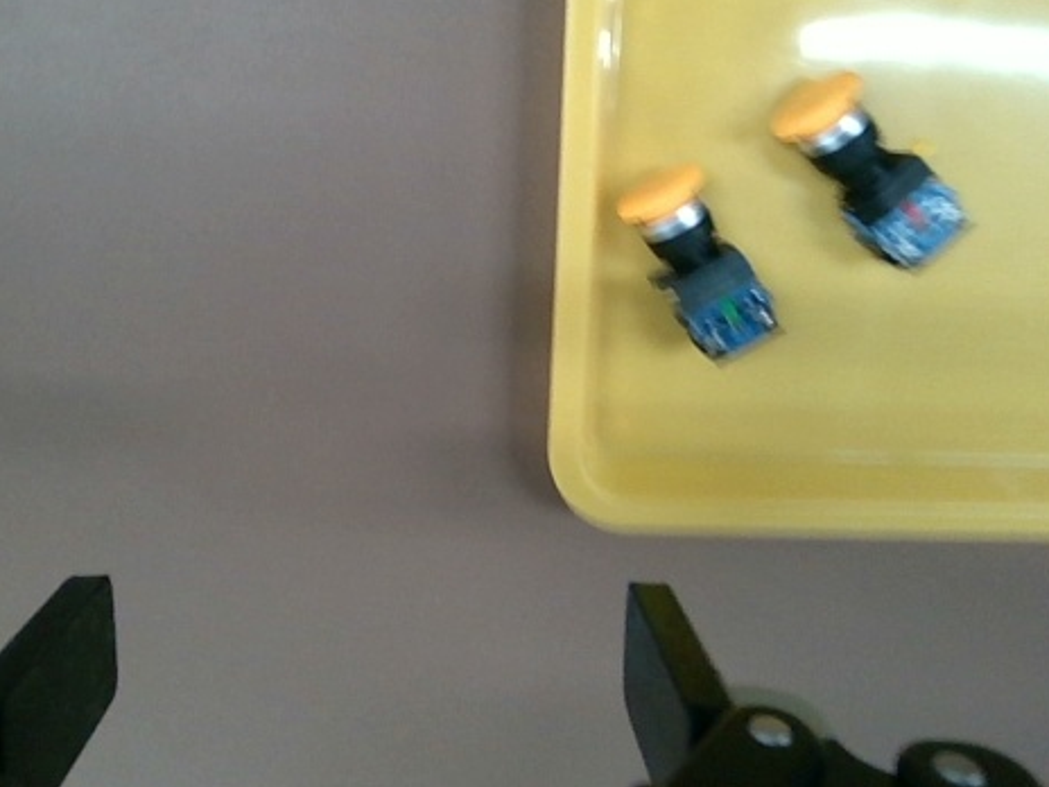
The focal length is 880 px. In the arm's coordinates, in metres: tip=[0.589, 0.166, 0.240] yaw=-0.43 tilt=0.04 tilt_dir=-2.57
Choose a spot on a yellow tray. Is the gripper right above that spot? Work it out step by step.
Yellow tray: pixel (968, 394)
Where the gripper would land: (418, 335)
Offset right in the picture: about 0.255 m
Offset up in the picture: about -0.031 m
Picture right, in the arm's axes = (cos(yaw), sin(yaw)) = (cos(-0.43), sin(-0.43)) = (0.909, -0.417)
Picture up, in the arm's axes = (-sin(yaw), cos(yaw)) = (0.417, 0.909)
Move = offset right * picture right + offset up * picture up = 0.255 * (0.909, -0.417) + (-0.031) * (0.417, 0.909) = (0.219, -0.135) m
Target = tip + move = (0.589, 0.166) + (0.219, -0.135) = (0.808, 0.031) m
Length of the move = sqrt(0.219^2 + (-0.135)^2) = 0.257 m
Lined up (within 0.02 m)? 0.257 >= 0.02, so no
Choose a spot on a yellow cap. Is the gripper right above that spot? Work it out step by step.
Yellow cap: pixel (819, 105)
Where the gripper would land: (418, 335)
Offset right in the picture: about 0.164 m
Offset up in the picture: about 0.100 m
Picture right, in the arm's axes = (cos(yaw), sin(yaw)) = (cos(-0.43), sin(-0.43)) = (0.909, -0.417)
Picture up, in the arm's axes = (-sin(yaw), cos(yaw)) = (0.417, 0.909)
Move = offset right * picture right + offset up * picture up = 0.164 * (0.909, -0.417) + 0.100 * (0.417, 0.909) = (0.191, 0.023) m
Target = tip + move = (0.589, 0.166) + (0.191, 0.023) = (0.780, 0.189) m
Length of the move = sqrt(0.191^2 + 0.023^2) = 0.192 m
Lined up (within 0.02 m)? 0.192 >= 0.02, so no
